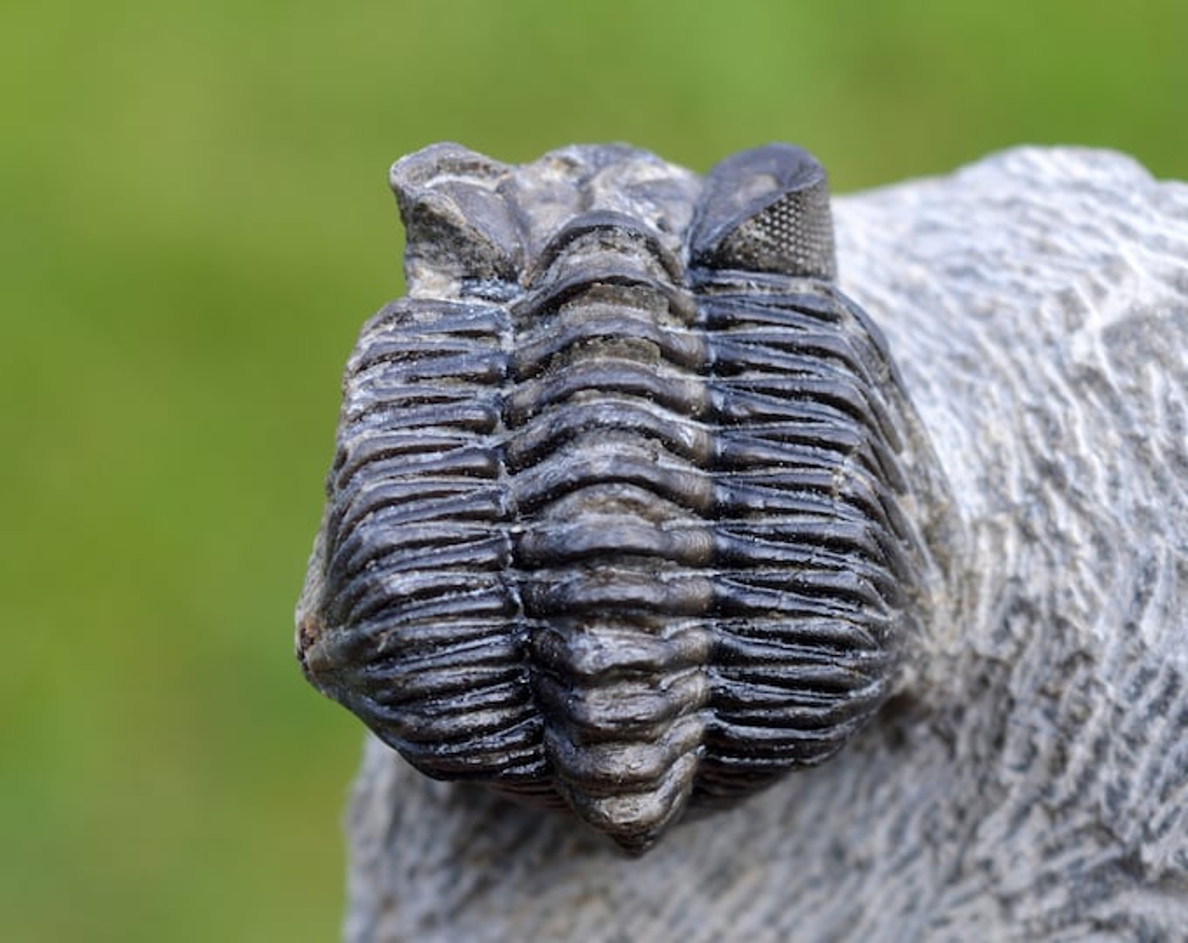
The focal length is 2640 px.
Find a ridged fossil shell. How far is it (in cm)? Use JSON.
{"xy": [617, 486], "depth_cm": 13.2}
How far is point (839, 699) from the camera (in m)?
0.139
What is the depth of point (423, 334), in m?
0.139
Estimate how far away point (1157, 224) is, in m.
0.160
